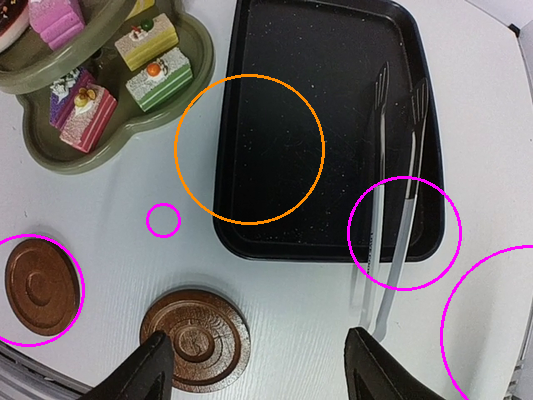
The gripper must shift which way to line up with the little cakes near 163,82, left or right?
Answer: left
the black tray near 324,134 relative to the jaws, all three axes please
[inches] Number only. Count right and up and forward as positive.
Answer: +2.8, +0.8, +9.1
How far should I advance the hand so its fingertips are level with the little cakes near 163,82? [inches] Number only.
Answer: 8.5
